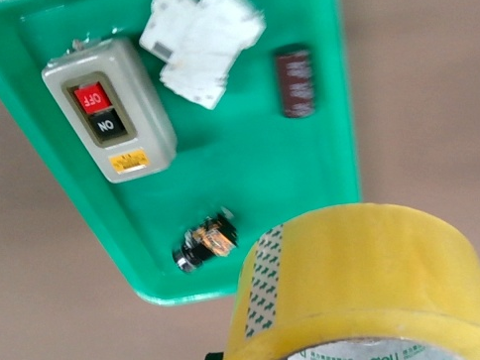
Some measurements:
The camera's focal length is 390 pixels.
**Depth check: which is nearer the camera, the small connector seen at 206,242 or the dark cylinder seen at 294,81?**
The dark cylinder

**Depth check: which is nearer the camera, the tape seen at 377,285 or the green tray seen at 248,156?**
The tape

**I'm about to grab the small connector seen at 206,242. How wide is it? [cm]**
3.5 cm

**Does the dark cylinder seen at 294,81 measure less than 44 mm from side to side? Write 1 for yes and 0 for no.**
1

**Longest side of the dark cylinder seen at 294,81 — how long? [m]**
0.055 m

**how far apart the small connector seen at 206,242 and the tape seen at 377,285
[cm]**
30.2 cm

